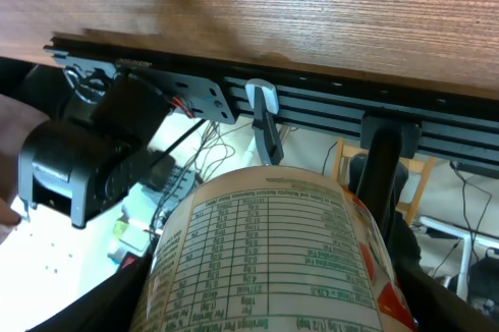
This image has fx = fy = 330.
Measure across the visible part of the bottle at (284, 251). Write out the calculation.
True size ~ 6.0 cm
Edges: (155, 251), (386, 251)
Size in the image = 386 - 155 = 231 px
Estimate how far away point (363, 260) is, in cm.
7.6
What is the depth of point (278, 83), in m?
0.28
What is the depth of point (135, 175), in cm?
30.1
